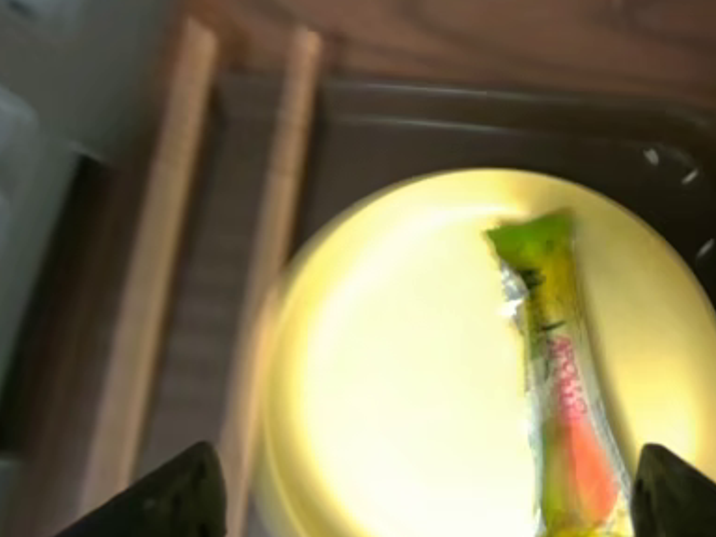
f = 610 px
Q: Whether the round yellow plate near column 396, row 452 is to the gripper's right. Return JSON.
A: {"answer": false}
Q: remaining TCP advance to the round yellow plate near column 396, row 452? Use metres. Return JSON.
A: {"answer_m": 0.129}
